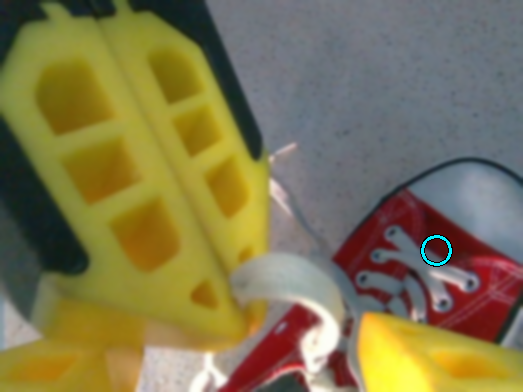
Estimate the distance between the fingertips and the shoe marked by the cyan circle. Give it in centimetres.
13.2
